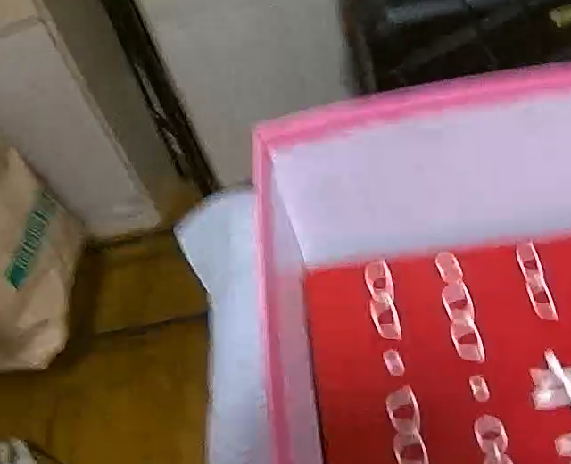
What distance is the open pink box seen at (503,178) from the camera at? around 10.9 in
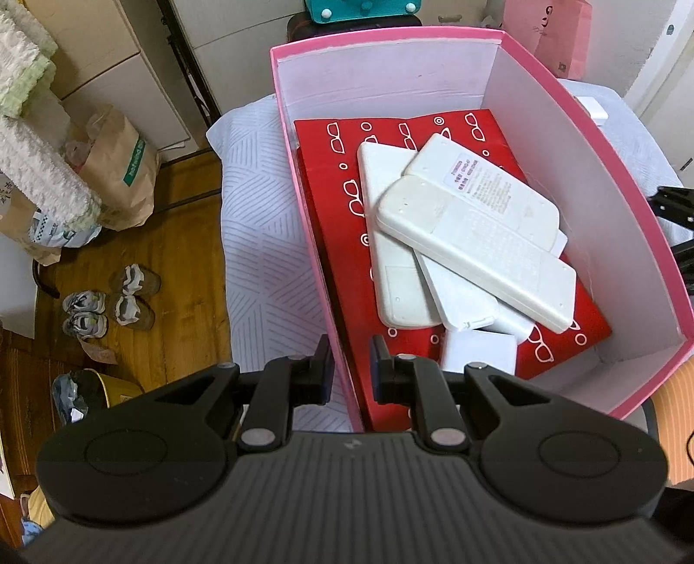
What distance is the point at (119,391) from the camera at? around 27.8 in
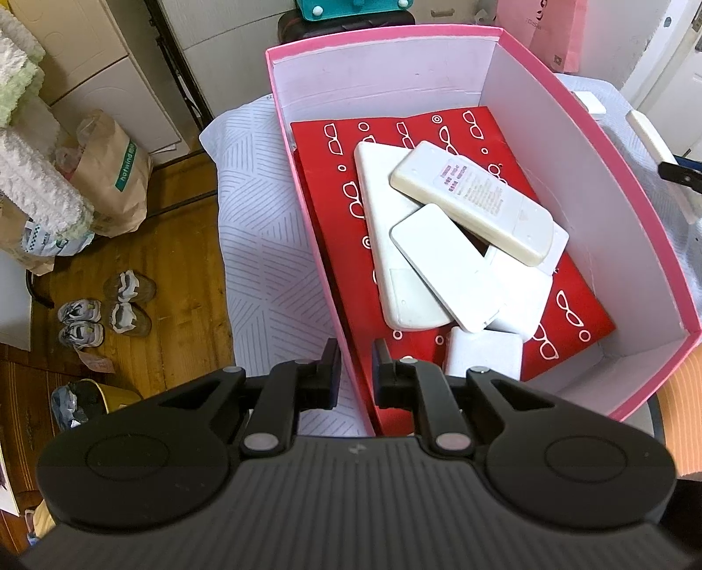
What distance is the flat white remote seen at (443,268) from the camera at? around 7.9 in
